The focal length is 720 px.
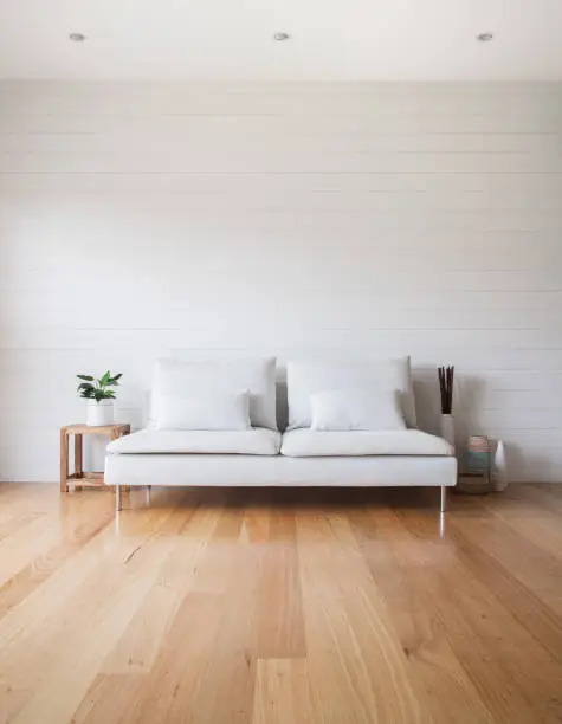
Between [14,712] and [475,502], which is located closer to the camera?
[14,712]

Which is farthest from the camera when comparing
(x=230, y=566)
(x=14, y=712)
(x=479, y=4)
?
(x=479, y=4)

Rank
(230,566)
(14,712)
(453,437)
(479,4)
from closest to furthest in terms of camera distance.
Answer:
(14,712) < (230,566) < (479,4) < (453,437)

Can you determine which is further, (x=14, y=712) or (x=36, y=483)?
(x=36, y=483)

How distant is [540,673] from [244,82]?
441 centimetres

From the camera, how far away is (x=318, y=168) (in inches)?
204

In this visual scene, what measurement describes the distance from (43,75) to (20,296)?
5.09 feet

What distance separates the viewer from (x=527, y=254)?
5156 millimetres

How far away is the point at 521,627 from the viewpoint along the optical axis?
7.39ft

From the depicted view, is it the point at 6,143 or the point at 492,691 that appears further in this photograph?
the point at 6,143

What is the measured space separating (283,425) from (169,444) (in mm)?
1178

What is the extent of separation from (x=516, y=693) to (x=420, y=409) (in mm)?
3442

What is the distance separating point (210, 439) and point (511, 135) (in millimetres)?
3104

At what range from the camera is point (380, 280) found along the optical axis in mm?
5148

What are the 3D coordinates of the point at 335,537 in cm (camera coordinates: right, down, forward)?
(26, 85, 351)

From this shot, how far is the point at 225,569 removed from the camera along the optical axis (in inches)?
115

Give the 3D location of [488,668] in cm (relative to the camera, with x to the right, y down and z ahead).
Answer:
(55, 82, 193)

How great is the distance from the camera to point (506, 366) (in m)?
5.14

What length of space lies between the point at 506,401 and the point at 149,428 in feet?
8.22

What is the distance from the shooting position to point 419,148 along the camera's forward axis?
17.0ft

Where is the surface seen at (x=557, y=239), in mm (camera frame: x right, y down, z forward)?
(1972, -872, 5160)

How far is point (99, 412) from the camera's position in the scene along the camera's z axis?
4758mm

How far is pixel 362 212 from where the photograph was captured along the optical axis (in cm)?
516
